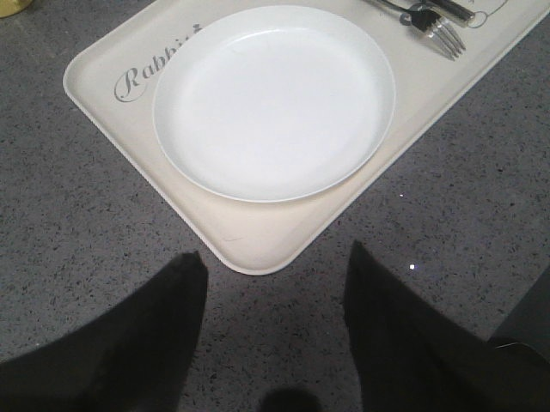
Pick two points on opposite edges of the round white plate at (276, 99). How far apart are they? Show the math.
Real size ~ 18.5 cm
Edge pixels: (154, 103), (394, 103)
Size in pixels = 394 - 154 = 240 px
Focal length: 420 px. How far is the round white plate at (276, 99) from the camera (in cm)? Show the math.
Distance = focal length * real size / size in pixels = 420 * 18.5 / 240 = 32.4 cm
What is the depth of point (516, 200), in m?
0.285
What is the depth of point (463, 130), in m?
0.313
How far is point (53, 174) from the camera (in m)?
0.335
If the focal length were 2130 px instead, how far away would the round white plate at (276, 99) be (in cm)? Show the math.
Distance = focal length * real size / size in pixels = 2130 * 18.5 / 240 = 164.2 cm
